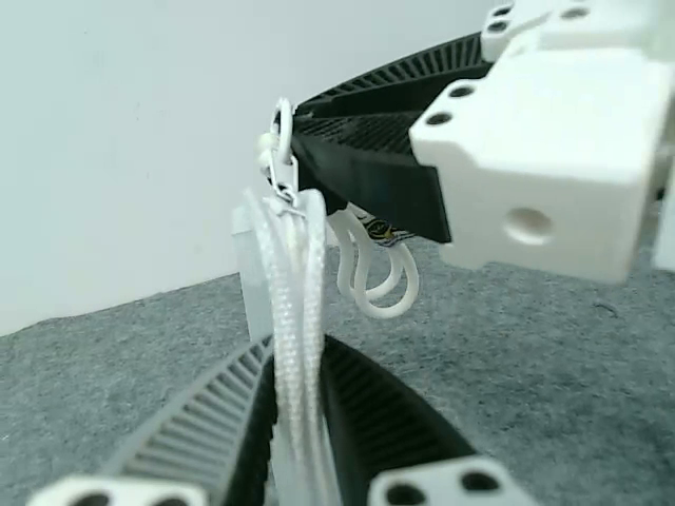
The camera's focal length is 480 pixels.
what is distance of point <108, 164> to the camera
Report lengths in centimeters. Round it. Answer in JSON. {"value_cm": 45}
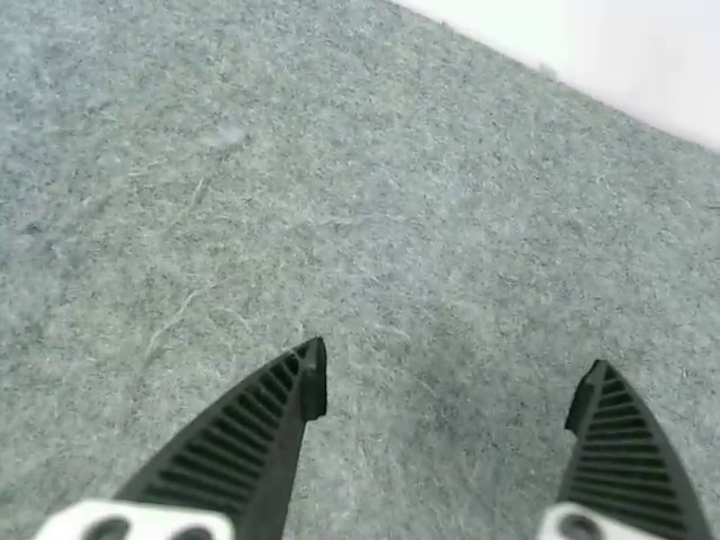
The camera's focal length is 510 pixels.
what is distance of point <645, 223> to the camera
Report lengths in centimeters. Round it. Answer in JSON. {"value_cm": 30}
